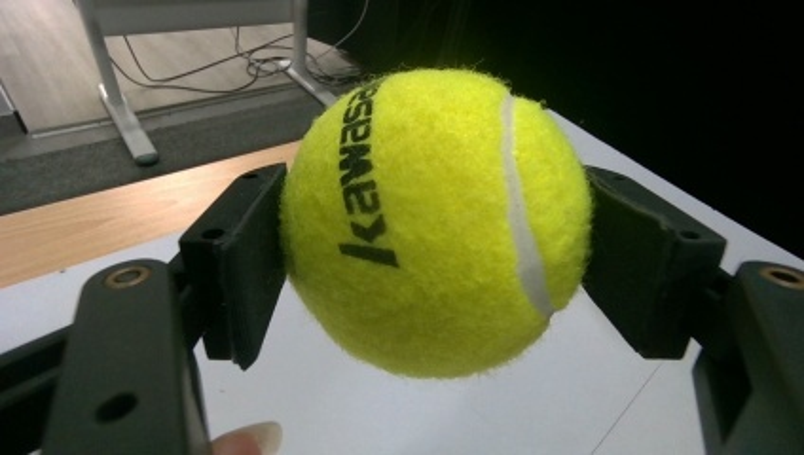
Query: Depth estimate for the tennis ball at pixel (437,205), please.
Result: approx. 7.3 centimeters
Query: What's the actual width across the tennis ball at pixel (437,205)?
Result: approx. 6.7 centimeters
